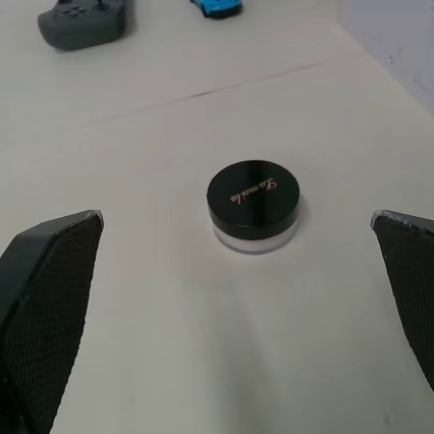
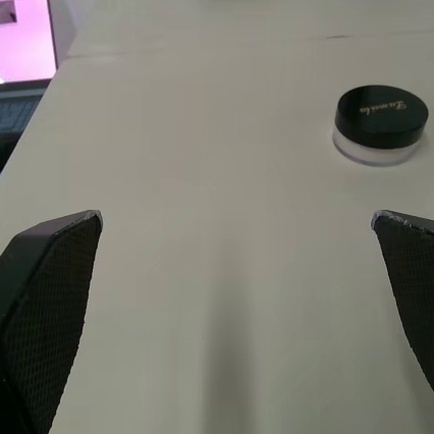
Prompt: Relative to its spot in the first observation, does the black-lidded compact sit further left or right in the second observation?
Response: right

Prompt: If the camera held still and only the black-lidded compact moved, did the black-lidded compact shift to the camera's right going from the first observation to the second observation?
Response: yes

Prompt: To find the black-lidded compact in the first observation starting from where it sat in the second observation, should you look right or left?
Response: left

